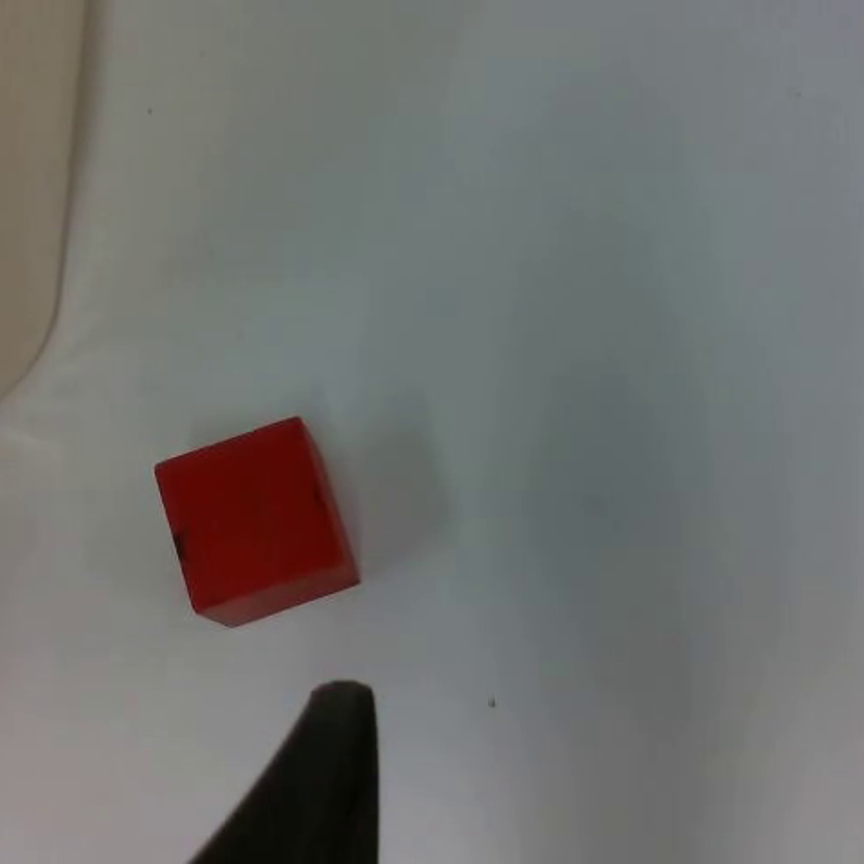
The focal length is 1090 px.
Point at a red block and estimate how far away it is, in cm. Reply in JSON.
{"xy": [252, 513], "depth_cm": 33.9}
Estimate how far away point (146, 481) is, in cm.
39.7
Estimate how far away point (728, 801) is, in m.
0.359
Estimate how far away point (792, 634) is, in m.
0.371
